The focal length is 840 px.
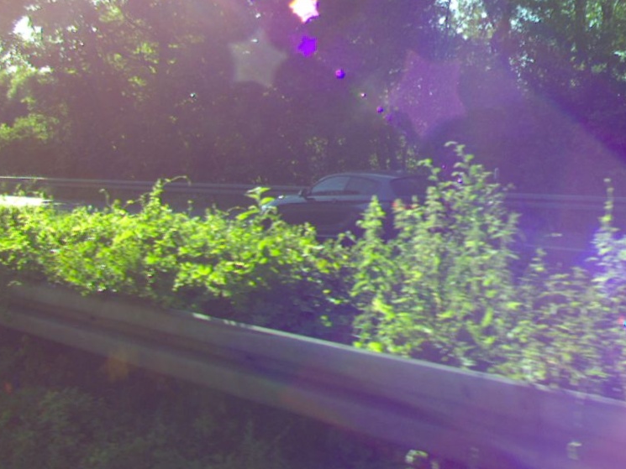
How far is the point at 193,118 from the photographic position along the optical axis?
31.2 meters

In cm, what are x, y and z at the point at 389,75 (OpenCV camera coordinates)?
(216, -436, 2336)

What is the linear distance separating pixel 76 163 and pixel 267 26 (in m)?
15.1

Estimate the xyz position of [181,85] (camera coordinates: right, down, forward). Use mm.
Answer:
(-4239, -4747, 27778)

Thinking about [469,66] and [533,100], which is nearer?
[533,100]

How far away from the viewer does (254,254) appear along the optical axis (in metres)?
15.8

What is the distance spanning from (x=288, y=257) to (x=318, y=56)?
41.0 ft

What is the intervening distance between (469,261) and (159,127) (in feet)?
69.7

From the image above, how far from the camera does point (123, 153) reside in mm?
38540

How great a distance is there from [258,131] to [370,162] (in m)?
4.44

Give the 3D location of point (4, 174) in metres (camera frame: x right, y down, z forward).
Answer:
(-15.29, -3.04, 44.12)

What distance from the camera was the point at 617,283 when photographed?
11281mm

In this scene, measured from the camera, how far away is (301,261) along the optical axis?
1458 cm

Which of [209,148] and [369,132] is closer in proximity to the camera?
[369,132]

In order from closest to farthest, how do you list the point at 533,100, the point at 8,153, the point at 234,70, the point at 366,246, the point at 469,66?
the point at 366,246 → the point at 533,100 → the point at 469,66 → the point at 234,70 → the point at 8,153

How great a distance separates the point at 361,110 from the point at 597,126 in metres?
8.98

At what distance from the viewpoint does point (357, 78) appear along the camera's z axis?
2413 cm

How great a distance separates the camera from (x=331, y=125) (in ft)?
83.5

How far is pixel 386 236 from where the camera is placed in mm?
14370

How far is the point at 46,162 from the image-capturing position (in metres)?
41.1

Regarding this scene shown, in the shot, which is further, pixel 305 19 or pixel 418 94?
pixel 305 19

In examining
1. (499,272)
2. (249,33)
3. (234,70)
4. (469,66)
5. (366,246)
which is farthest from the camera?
(234,70)

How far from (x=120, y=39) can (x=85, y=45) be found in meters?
2.85
